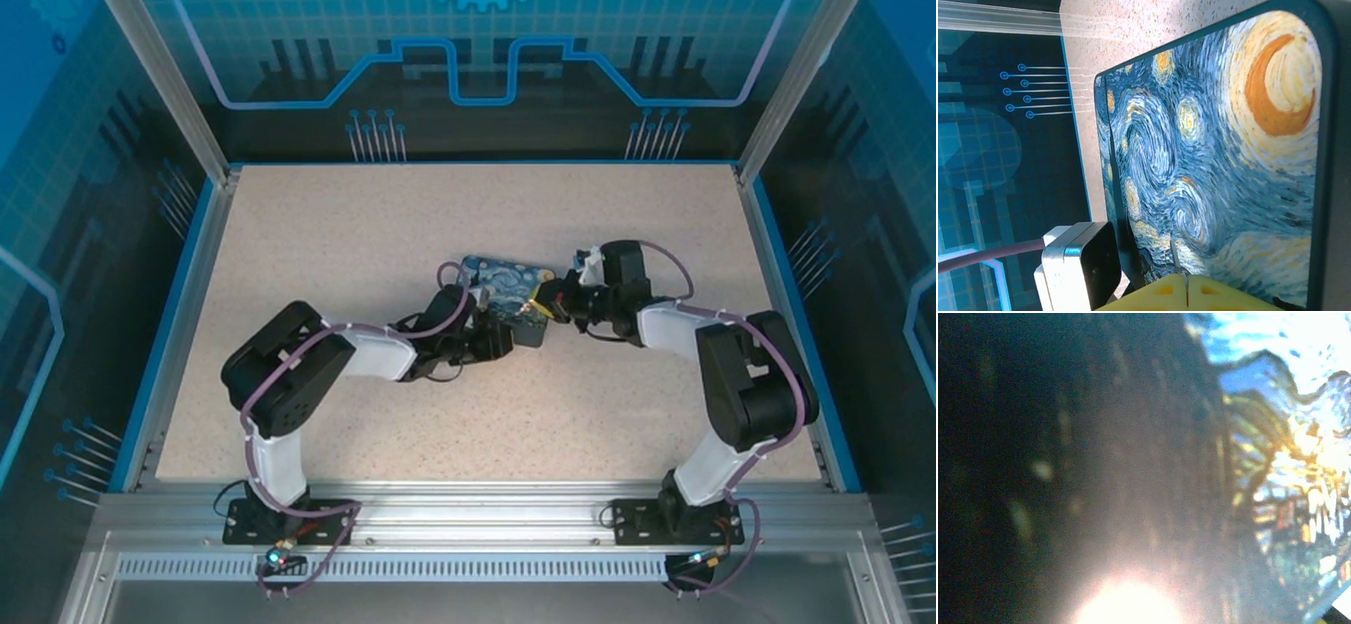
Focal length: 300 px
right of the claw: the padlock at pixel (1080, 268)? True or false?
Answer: false
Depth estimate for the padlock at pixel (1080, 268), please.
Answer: 0.150 meters
